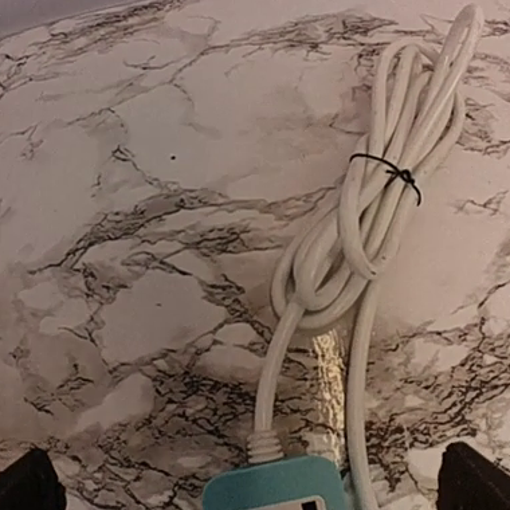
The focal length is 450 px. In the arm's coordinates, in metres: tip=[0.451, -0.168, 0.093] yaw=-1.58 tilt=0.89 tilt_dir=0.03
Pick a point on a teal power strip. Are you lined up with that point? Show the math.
Teal power strip: pixel (281, 507)
Going straight down, the gripper lands at: (256, 469)
Gap right in the picture ≈ 0.008 m
Gap up in the picture ≈ -0.014 m
Picture right, in the arm's axes = (cos(yaw), sin(yaw)) = (cos(-1.58), sin(-1.58)) = (-0.009, -1.000)
Picture up, in the arm's axes = (-sin(yaw), cos(yaw)) = (1.000, -0.009)
Move = gap right · picture right + gap up · picture up = 0.008 · (-0.009, -1.000) + (-0.014) · (1.000, -0.009) = (-0.014, -0.008) m
Goal = tip + move = (0.451, -0.168) + (-0.014, -0.008) = (0.437, -0.176) m
Length of the move = √((-0.014)² + (-0.008)²) = 0.016 m
Lined up (within 0.02 m)? 0.016 < 0.02, so yes
